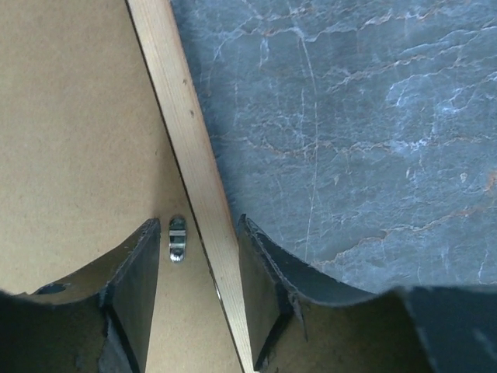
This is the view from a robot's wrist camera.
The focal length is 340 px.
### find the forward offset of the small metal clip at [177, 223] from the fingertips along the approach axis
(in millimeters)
It's 6 mm.

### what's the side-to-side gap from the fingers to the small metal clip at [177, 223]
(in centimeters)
That's 1.0 cm to the left.

